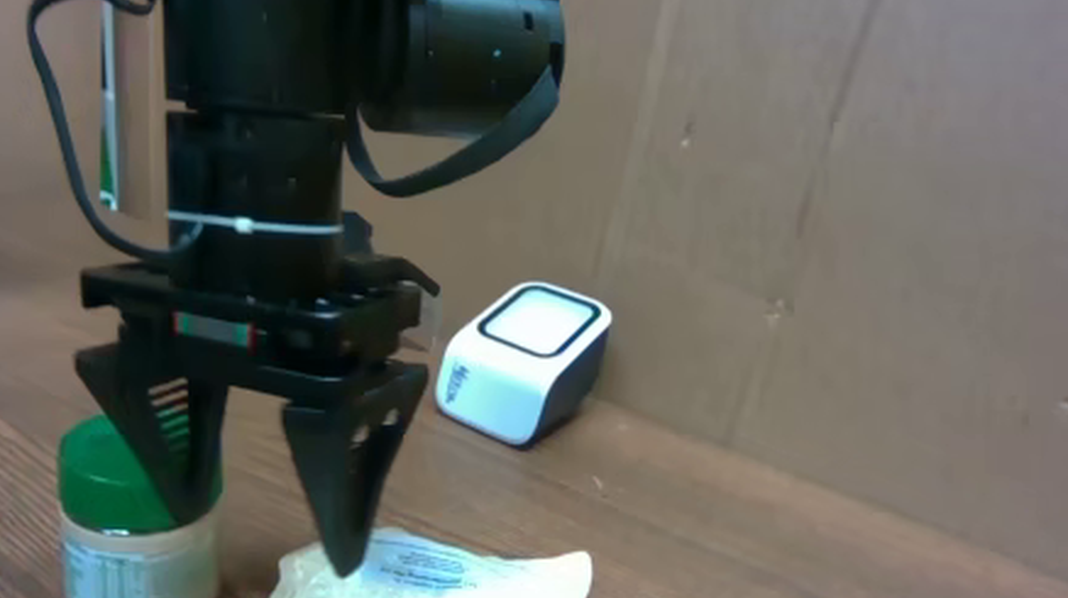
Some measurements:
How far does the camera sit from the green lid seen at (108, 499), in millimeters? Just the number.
311

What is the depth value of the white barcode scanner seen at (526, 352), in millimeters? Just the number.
575

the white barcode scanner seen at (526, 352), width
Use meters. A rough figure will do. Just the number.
0.11

